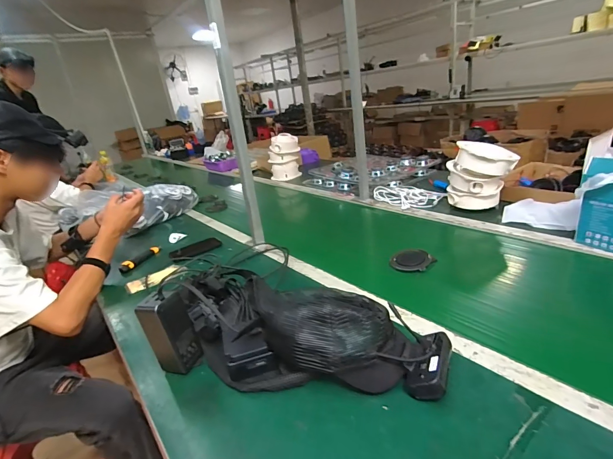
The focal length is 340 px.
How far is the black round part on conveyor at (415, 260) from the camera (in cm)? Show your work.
Endpoints: (389, 260), (436, 260)
Actual span: about 10.9 cm
Apparent span = 436 - 389 = 47 px
Distance = focal length * actual span / apparent span = 340 * 10.9 / 47 = 78.9 cm
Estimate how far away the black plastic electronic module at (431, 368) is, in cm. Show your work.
Endpoints: (433, 333), (423, 401)
Actual span: about 9.8 cm
Apparent span = sqrt((433 - 423)^2 + (401 - 333)^2) = 69 px
Distance = focal length * actual span / apparent span = 340 * 9.8 / 69 = 48.3 cm
